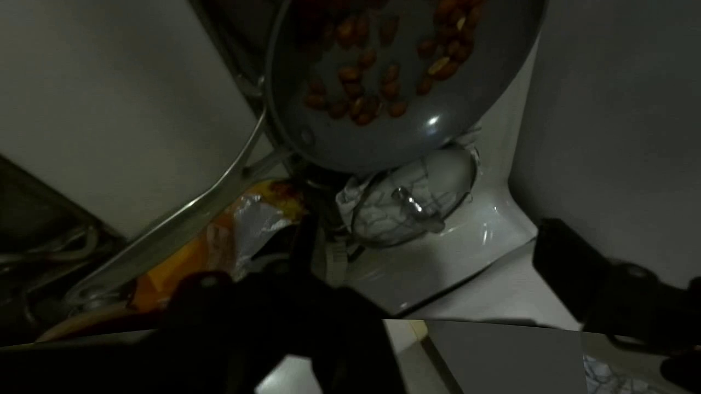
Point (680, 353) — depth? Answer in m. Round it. 0.11 m.
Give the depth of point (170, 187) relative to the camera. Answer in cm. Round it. 38 cm.
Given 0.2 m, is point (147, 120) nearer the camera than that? No.
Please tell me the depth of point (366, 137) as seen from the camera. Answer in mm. 395 mm.
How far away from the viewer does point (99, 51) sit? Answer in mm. 267 mm.
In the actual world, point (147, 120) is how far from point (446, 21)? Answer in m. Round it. 0.25 m.
